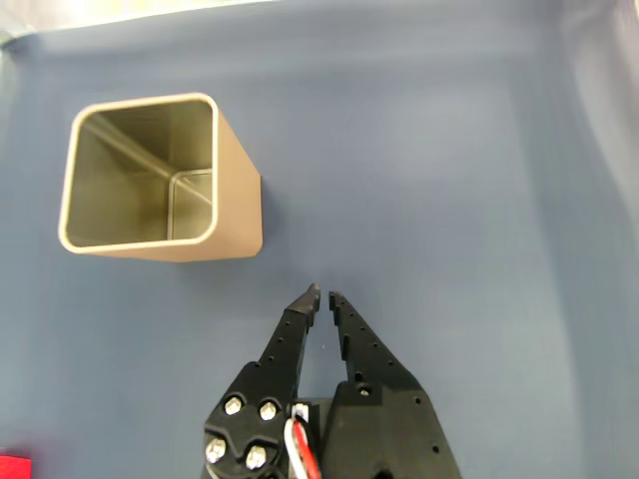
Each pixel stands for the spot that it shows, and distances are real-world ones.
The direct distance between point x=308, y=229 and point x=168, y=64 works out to eighteen centimetres.
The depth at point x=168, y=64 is twenty centimetres.
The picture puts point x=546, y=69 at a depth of eighteen centimetres.
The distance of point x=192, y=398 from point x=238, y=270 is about nine centimetres.
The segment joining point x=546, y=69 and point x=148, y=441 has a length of thirty-nine centimetres.
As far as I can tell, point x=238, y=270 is seventeen centimetres from the camera.
